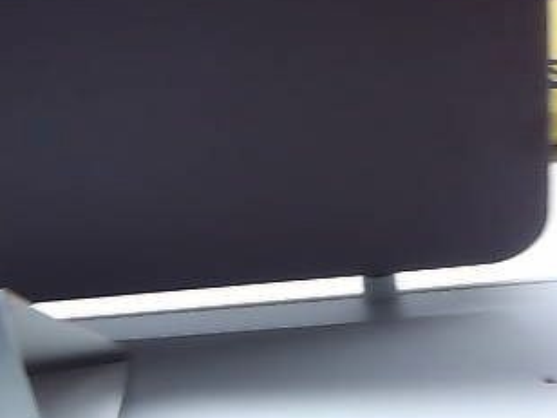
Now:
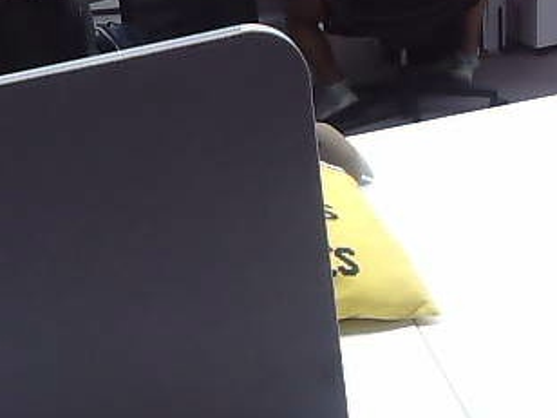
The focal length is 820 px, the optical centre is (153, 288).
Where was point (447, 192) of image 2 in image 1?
out of view
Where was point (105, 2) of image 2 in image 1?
out of view
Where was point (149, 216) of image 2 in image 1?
out of view
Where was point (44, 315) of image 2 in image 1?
[196, 47]
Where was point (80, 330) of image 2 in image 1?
[235, 67]
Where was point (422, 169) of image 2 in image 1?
out of view
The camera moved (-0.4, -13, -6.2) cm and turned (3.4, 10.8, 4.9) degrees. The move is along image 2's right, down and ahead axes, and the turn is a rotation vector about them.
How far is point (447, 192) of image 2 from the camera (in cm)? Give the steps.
Same point in image 1: out of view, so can't triangulate
Depth by eye: about 102.7 cm
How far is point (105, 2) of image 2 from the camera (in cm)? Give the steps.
Same point in image 1: out of view, so can't triangulate
Depth by eye: about 323.9 cm
